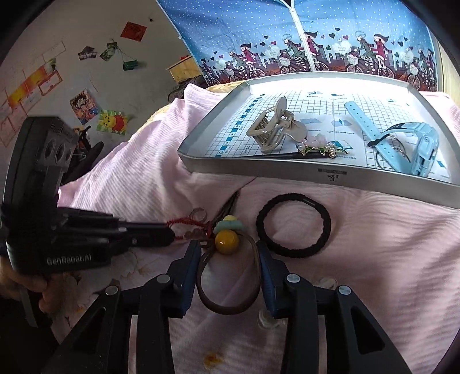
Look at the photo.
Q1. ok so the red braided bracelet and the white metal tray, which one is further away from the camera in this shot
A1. the white metal tray

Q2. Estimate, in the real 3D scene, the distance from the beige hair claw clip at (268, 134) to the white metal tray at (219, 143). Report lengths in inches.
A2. around 3.7 inches

